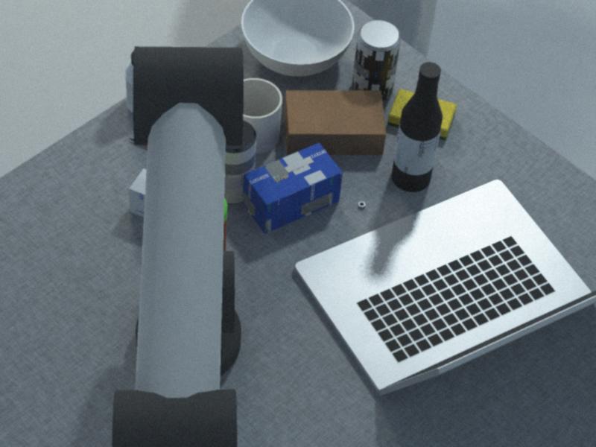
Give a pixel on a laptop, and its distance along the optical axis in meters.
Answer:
(442, 287), 2.120 meters

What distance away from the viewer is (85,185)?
7.265 ft

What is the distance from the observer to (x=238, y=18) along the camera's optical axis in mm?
3392

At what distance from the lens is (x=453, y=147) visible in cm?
230.3

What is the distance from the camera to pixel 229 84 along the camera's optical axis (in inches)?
63.10

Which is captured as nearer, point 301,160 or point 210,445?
point 210,445

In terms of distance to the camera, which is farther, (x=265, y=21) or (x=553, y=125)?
(x=553, y=125)

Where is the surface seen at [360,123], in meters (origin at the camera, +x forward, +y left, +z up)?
(2.258, -0.094, 0.151)

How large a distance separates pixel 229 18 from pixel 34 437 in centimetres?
163.1

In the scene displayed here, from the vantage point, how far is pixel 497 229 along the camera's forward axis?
219.3 cm

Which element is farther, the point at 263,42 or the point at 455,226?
the point at 263,42

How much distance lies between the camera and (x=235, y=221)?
218.9cm

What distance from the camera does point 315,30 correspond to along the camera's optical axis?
7.963ft

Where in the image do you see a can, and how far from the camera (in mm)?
(376, 58), 2269 mm

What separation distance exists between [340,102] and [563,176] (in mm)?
357

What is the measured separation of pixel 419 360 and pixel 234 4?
1.568m

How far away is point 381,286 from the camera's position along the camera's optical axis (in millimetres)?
2116

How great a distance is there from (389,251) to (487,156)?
0.255 metres

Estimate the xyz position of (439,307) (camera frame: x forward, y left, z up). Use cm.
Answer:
(209.8, -19.9, -11.7)
